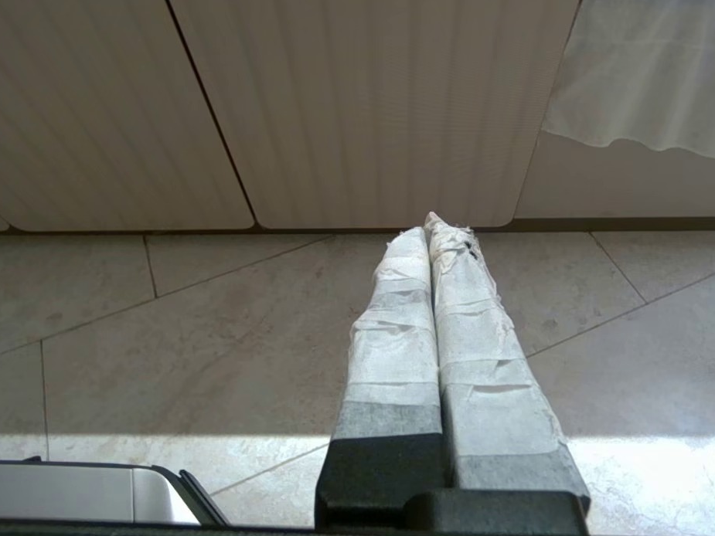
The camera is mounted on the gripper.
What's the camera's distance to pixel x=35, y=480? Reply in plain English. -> 0.483 m from the camera.
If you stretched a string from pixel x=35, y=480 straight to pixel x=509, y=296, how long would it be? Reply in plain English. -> I get 0.649 m.
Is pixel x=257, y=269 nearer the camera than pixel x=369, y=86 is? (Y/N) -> N
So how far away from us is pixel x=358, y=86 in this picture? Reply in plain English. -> It's about 0.584 m away.
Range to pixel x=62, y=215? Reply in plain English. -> Pixel x=62, y=215 sits about 0.838 m away.
